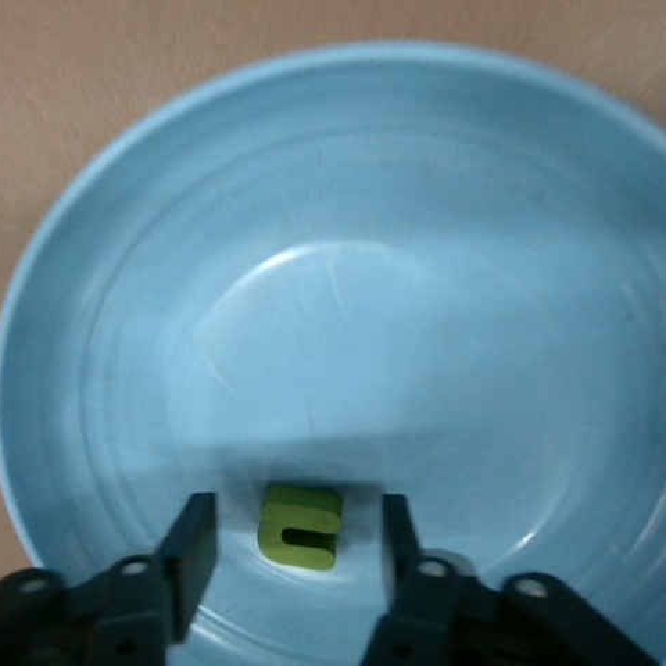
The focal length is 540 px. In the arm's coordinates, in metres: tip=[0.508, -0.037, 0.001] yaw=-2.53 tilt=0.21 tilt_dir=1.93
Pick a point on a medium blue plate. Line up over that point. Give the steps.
Medium blue plate: at (437, 208)
Where the gripper would land: (296, 542)
Error right in the picture ≈ 0.039 m
Error up in the picture ≈ 0.100 m
Picture right, in the arm's axes = (cos(yaw), sin(yaw)) = (cos(-2.53), sin(-2.53)) = (-0.819, -0.574)
Picture up, in the arm's axes = (-sin(yaw), cos(yaw)) = (0.574, -0.819)
Move = error right × picture right + error up × picture up = 0.039 × (-0.819, -0.574) + 0.100 × (0.574, -0.819) = (0.025, -0.104) m
New position = tip + move = (0.508, -0.037) + (0.025, -0.104) = (0.533, -0.141) m
Length of the move = √(0.025² + (-0.104)²) = 0.107 m
Lined up already (within 0.02 m)? 0.107 ≥ 0.02, so no
